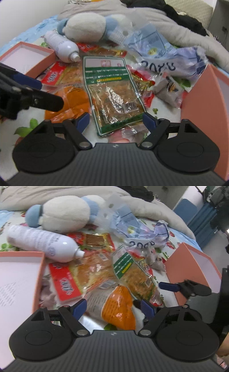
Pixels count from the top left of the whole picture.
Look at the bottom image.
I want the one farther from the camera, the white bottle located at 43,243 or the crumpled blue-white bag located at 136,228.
crumpled blue-white bag

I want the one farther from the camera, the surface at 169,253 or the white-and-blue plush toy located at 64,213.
surface at 169,253

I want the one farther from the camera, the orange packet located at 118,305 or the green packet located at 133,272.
green packet

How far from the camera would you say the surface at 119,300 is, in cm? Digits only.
17.7

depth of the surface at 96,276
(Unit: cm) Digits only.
22.9

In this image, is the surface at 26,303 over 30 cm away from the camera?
No.

